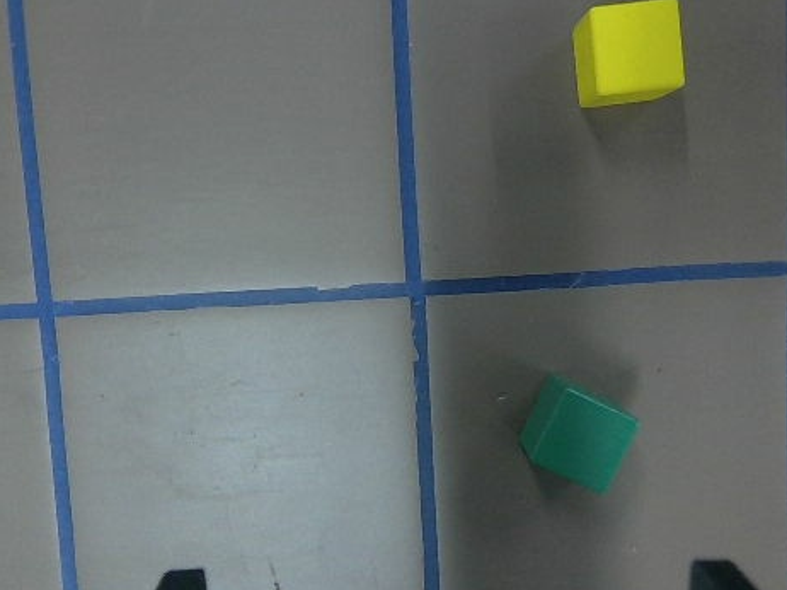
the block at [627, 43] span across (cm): 6.1
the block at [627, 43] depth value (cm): 44.0
